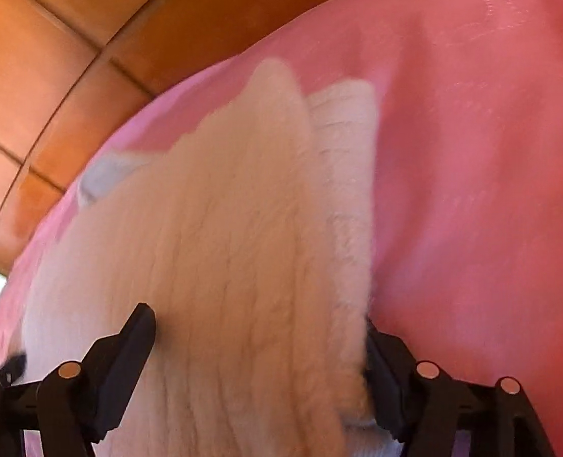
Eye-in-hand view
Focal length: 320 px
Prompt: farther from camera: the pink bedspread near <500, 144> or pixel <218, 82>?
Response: pixel <218, 82>

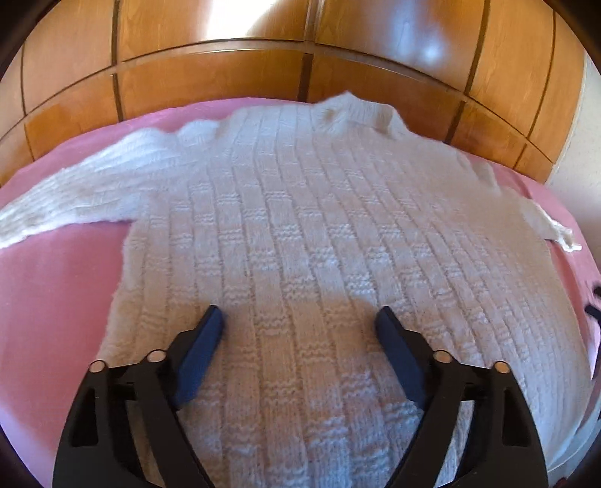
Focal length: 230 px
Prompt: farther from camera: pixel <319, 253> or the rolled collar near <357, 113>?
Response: the rolled collar near <357, 113>

